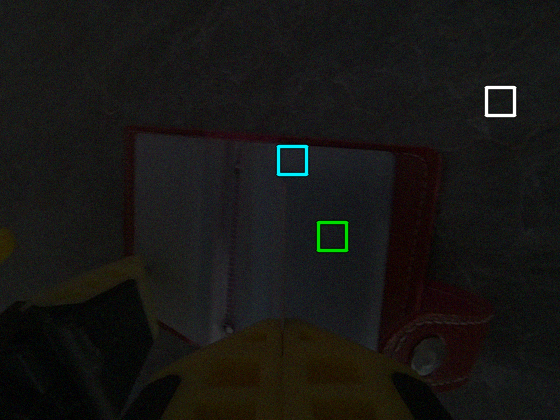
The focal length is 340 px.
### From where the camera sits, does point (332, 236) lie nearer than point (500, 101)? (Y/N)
N

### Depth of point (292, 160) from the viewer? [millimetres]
Approx. 127 mm

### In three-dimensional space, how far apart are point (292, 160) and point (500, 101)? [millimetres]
Approx. 67 mm

